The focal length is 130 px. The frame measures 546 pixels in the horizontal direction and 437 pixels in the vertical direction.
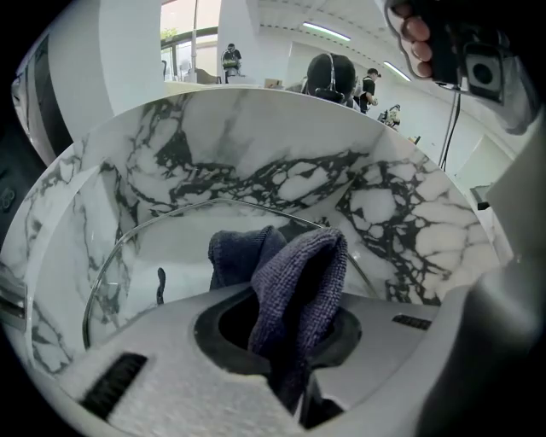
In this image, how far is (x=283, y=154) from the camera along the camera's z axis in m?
0.119

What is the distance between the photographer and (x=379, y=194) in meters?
0.109

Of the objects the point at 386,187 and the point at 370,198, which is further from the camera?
the point at 370,198

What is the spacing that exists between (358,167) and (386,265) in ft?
0.371

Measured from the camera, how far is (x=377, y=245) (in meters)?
0.111

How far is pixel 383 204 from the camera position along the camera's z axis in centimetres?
10.5

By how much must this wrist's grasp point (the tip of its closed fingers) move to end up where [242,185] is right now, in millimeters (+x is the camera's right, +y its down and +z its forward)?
(-43, -92, 39)

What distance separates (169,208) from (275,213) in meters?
0.167

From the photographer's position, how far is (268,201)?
17.6 centimetres

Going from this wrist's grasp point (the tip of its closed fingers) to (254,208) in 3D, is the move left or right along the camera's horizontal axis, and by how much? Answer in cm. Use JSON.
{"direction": "left", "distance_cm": 3.4}

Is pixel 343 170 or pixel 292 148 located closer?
pixel 292 148

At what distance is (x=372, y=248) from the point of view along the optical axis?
4.60 inches

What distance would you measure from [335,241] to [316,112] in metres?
0.104

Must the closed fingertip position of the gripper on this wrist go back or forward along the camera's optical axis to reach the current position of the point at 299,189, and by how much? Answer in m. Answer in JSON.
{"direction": "forward", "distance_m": 0.051}

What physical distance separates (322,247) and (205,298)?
0.084 m

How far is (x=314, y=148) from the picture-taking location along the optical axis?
11.5 centimetres

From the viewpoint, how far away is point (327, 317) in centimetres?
6.2

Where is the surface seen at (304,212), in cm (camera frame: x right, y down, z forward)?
(5.1, -0.9, 19.8)

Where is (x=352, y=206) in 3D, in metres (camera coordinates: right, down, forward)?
(0.104, -0.015, 0.151)

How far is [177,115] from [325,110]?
0.410ft

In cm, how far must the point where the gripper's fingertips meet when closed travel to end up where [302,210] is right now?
11.3

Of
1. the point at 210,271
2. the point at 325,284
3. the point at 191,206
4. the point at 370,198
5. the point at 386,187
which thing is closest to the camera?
the point at 325,284

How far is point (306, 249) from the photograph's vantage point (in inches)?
2.77

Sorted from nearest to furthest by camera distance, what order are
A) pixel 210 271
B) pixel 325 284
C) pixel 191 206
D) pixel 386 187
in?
pixel 325 284
pixel 386 187
pixel 210 271
pixel 191 206

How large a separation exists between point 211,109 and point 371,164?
0.165m

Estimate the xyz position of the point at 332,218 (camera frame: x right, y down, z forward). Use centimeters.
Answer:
(9.7, 0.2, 19.7)

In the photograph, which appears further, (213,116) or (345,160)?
(345,160)
